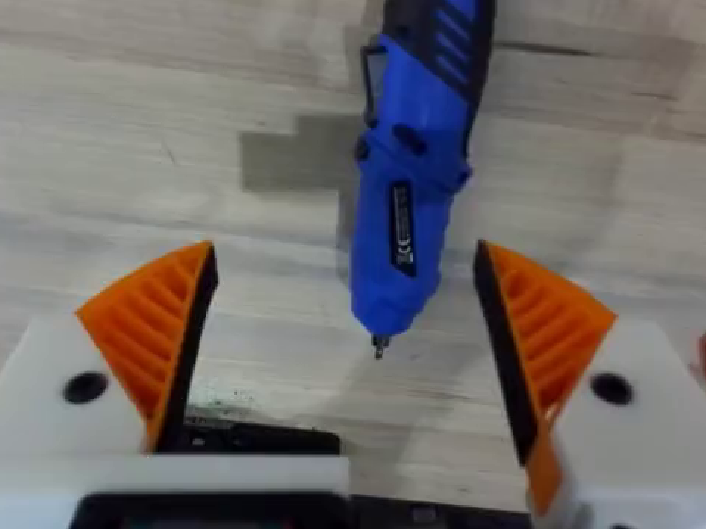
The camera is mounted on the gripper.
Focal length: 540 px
the blue screwdriver at pixel <413, 162> distance from pixel <251, 298>	140 mm.
distance camera to the blue screwdriver at pixel <413, 162>	243 mm.
measured depth of pixel <19, 212>	300 mm.
measured distance pixel <235, 285> to pixel <19, 212>	127 mm.
